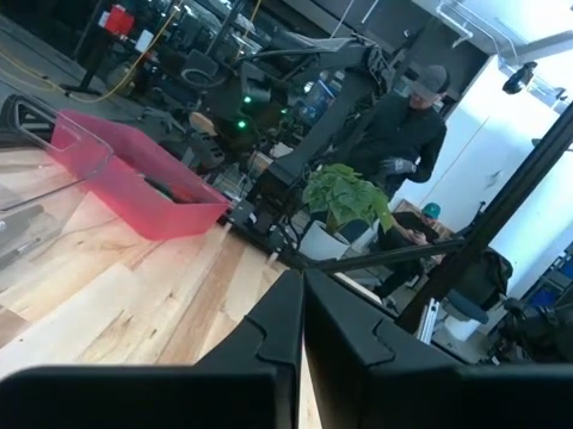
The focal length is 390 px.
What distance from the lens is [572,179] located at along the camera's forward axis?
11.393 ft

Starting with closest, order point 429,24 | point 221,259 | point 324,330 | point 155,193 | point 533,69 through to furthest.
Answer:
point 324,330
point 155,193
point 221,259
point 533,69
point 429,24

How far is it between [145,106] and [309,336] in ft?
14.00

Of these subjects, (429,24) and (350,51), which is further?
(429,24)

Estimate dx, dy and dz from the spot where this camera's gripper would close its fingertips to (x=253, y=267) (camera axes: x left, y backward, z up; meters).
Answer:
(0.064, -0.558, -0.072)

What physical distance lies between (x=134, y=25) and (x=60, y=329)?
12.969ft

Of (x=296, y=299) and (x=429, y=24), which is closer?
(x=296, y=299)

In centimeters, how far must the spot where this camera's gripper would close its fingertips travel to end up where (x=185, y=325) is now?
34.0

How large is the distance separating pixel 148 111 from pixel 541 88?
3811mm

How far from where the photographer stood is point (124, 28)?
3534mm

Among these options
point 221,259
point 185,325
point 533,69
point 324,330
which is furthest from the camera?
point 533,69

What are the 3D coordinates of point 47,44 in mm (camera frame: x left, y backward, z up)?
(2716, -4246, 1927)

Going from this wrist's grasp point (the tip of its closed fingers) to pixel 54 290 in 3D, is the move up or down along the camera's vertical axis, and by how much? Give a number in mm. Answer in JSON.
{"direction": "down", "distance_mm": 50}

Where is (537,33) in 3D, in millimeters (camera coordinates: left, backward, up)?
(-2256, -3547, 1628)

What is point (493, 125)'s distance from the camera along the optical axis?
380.2cm

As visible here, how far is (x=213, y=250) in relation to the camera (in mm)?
625

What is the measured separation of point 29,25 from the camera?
4246 mm

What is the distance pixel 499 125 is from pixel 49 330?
4254mm

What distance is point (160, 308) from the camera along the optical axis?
41.5cm

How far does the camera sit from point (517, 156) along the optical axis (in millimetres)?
3771

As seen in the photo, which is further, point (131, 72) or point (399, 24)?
point (399, 24)

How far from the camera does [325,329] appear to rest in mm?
79

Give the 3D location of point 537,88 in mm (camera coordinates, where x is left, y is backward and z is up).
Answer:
(-2367, -3720, 1189)

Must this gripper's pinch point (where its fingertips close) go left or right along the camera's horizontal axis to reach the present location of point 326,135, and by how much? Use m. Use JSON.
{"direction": "right", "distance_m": 0.069}

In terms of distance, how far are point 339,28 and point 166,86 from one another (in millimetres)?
2008

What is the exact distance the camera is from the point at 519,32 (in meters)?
3.69

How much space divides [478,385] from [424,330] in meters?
0.77
